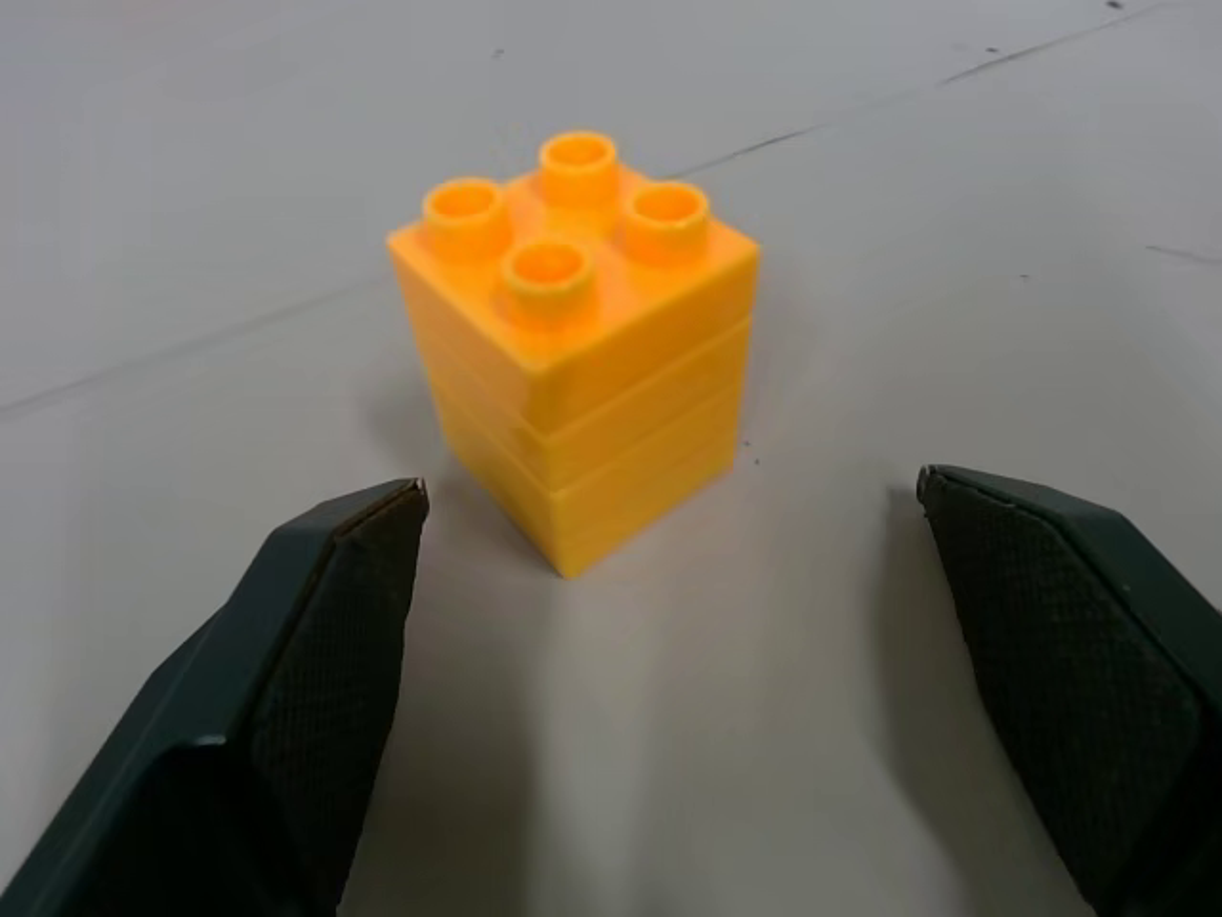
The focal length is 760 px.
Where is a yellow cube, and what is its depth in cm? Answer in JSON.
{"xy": [575, 394], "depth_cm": 8.2}
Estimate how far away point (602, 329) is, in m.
0.080
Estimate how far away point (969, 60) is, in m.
0.204
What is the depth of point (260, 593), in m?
0.065
